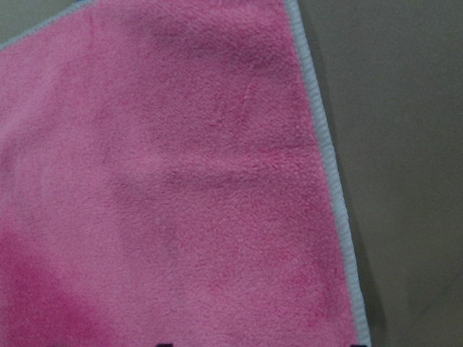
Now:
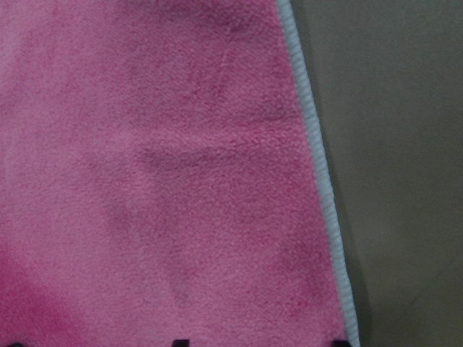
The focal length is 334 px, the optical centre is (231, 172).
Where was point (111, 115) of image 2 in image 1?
[142, 140]
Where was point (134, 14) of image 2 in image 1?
[164, 50]
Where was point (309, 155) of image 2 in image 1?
[326, 179]
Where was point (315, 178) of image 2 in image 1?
[331, 200]
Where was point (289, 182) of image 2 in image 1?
[307, 204]
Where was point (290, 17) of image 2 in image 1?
[308, 57]
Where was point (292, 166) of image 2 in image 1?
[310, 189]
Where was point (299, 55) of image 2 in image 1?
[316, 90]
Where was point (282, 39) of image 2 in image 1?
[300, 76]
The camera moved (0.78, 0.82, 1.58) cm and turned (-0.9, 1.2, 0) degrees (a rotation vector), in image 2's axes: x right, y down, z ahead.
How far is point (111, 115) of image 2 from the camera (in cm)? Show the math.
Same point in image 1: (142, 140)
Lens distortion: small
Corrected for the turn = (142, 140) rotated by (0.9, -1.2, 0) degrees = (134, 134)
Disparity in x = 134 - 111 = 23 px
Pixels from centre = 134 - 231 = -97 px
Depth = (focal length * move right - pixels from centre * move ahead) / disparity = (334 * 0.78 - (-97) * 1.58) / 23 = (260.52 - (-153.26)) / 23 = 413.78 / 23 = 18.0 cm
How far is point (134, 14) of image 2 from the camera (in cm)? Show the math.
Same point in image 1: (164, 50)
Lens distortion: small
Corrected for the turn = (164, 50) rotated by (0.9, -1.2, 0) degrees = (156, 43)
Disparity in y = 43 - 14 = 29 px
Pixels from centre = 43 - 172 = -129 px
Depth = (focal length * move down - pixels from centre * move ahead) / disparity = (334 * 0.82 - (-129) * 1.58) / 29 = (273.88 - (-203.82)) / 29 = 477.7 / 29 = 16.5 cm
